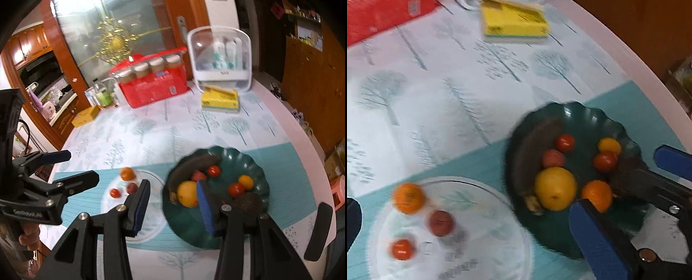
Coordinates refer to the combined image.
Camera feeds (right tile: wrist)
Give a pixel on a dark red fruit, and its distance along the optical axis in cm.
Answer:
(441, 221), 26.3 cm

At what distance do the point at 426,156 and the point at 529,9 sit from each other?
35.6 cm

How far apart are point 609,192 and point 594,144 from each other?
97 mm

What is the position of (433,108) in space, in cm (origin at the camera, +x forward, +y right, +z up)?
(36.8, -13.3, 5.0)

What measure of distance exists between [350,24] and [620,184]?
21.06 inches

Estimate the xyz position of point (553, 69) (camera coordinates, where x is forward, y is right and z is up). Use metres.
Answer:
(0.475, 0.070, 0.137)

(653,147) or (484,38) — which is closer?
(653,147)

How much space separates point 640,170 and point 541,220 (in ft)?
0.575

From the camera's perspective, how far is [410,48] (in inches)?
16.71

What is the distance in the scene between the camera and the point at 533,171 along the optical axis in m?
0.315

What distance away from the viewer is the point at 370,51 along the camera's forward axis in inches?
15.79

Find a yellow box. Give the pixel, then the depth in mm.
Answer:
[515,20], 450 mm

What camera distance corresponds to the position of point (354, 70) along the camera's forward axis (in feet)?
1.214

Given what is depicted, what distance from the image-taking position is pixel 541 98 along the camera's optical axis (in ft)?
1.400

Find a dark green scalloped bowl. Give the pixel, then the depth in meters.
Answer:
[569, 115], 0.397 meters

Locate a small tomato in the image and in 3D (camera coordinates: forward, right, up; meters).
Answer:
(401, 250), at (0.238, -0.125, -0.127)

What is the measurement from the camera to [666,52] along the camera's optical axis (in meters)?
1.543

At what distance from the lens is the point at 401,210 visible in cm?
25.9

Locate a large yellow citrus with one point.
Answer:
[555,188]

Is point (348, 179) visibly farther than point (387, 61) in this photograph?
No

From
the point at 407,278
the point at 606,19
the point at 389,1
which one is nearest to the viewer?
the point at 407,278

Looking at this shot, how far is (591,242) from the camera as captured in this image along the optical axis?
98 millimetres
